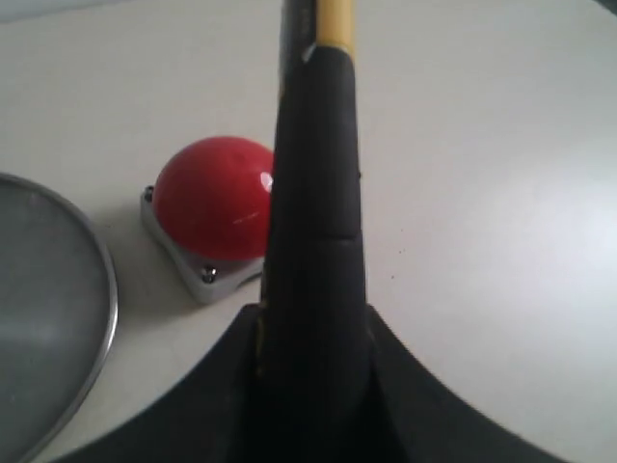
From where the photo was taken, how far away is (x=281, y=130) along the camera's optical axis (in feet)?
0.321

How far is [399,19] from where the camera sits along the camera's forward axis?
54.0cm

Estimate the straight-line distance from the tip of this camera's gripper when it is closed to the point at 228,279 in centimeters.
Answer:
17.6

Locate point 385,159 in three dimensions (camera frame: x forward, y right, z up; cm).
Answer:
(40.7, 6.7, 4.3)

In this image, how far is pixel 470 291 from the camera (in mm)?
347

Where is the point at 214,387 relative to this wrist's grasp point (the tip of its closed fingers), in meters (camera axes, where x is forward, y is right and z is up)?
(-0.044, -0.016, 0.004)

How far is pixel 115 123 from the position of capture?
36.9 cm

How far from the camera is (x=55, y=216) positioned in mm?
301

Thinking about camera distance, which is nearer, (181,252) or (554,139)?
(181,252)

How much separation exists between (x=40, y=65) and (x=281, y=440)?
1.362 feet

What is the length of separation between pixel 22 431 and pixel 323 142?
0.780ft

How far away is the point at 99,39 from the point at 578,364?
1.504ft

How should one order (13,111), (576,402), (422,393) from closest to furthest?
(422,393)
(576,402)
(13,111)

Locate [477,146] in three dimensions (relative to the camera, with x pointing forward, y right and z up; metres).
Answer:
(0.441, 0.158, 0.059)

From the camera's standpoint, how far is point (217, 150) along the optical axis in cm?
27.9

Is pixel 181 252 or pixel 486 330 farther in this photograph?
pixel 486 330

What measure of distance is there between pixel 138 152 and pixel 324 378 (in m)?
0.315

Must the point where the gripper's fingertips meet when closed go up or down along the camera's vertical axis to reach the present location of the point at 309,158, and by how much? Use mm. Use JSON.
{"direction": "up", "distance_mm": 42}

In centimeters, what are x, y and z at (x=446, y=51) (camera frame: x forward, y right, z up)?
(52.2, 15.3, 17.3)

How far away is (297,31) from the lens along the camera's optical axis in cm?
10.5

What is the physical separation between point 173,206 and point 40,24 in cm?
26.1

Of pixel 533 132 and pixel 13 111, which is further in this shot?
pixel 533 132

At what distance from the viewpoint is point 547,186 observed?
0.430m

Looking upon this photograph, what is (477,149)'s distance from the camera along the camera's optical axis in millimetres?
440

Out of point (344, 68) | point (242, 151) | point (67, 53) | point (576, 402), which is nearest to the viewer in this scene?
point (344, 68)

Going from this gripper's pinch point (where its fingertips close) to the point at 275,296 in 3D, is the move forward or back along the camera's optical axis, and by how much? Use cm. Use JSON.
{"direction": "back", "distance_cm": 3.5}
